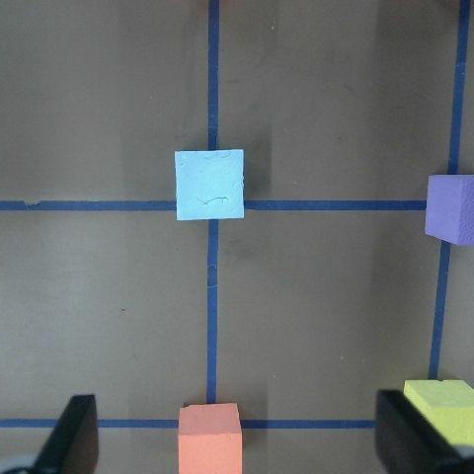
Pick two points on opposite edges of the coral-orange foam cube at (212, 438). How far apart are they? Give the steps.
Physical span ~ 6.0 cm
Edges: (178, 438), (242, 438)
Apparent span = 242 - 178 = 64 px
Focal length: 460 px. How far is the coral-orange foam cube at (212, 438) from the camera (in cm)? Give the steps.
Depth = focal length * physical span / apparent span = 460 * 6.0 / 64 = 43.1 cm
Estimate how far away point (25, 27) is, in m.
0.433
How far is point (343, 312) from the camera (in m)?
0.476
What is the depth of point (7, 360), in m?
0.486
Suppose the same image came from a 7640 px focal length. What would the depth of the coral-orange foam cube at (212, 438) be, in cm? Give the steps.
Depth = focal length * physical span / apparent span = 7640 * 6.0 / 64 = 716.2 cm
